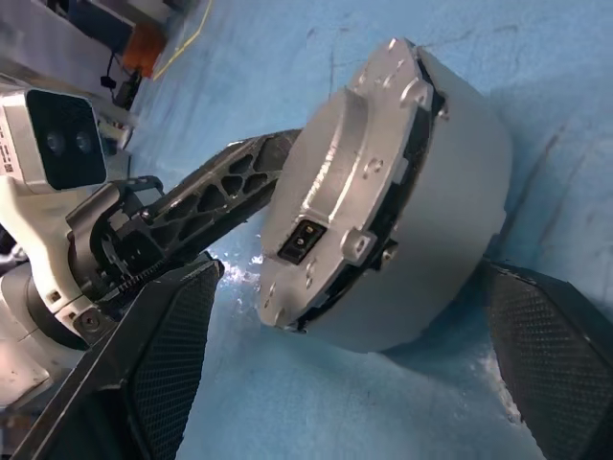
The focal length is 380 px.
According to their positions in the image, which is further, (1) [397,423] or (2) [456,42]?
(2) [456,42]

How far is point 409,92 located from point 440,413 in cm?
8.7

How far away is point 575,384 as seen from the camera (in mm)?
65

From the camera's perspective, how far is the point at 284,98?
0.26 metres

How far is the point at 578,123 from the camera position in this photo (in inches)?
3.98

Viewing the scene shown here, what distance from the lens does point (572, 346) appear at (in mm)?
65

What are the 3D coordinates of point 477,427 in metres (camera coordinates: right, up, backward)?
(0.045, -0.051, -0.097)

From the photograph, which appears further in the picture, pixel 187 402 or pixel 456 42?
pixel 456 42

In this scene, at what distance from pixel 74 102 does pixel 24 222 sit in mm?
51

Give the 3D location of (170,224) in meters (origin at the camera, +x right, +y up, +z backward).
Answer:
(-0.047, 0.003, -0.134)

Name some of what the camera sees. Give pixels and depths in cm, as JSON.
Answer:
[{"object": "lid", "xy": [329, 201], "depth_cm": 8.4}, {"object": "motor housing", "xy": [450, 182], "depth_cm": 7.8}]

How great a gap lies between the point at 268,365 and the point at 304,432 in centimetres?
3.8

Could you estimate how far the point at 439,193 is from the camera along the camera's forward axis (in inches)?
3.03

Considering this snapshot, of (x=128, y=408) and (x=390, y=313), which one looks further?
(x=390, y=313)

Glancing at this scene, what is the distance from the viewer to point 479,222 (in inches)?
3.20

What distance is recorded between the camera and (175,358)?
0.07 m

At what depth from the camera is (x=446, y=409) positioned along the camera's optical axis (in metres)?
0.10

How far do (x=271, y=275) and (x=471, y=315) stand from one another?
57mm
